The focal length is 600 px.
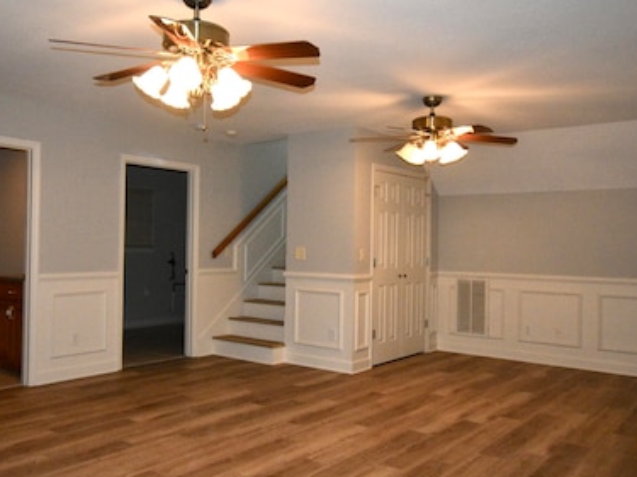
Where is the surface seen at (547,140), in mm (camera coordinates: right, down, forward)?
(2340, -1011, 6318)

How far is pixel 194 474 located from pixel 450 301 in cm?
480

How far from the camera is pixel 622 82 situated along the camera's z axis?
14.7ft

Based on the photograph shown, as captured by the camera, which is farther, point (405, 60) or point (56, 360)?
point (56, 360)

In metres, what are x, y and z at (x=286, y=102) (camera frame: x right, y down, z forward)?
(-0.28, -1.14, 5.02)

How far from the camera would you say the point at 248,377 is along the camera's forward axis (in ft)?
18.6

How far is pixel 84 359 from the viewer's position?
5470mm

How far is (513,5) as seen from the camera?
3.10 m

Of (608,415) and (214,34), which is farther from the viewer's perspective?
(608,415)

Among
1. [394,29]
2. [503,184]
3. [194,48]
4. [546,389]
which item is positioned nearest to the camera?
[194,48]

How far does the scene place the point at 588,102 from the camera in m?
5.08

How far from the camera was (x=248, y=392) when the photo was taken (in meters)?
5.08

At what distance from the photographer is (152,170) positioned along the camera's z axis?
28.8ft

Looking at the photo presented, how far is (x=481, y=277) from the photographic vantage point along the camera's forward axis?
7265 millimetres

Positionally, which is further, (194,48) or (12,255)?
(12,255)

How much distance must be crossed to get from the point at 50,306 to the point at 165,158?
192 centimetres

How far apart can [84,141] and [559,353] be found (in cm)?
544

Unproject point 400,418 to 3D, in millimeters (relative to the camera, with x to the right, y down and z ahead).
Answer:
(597, 1338, 4490)

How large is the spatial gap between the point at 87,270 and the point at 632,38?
4621 millimetres

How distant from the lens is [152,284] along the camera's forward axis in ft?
29.2

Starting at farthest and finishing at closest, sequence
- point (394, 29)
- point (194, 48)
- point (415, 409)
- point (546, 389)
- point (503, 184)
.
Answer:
point (503, 184) > point (546, 389) > point (415, 409) > point (394, 29) > point (194, 48)

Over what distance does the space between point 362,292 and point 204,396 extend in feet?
6.52

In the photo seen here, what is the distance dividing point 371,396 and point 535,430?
4.39 ft
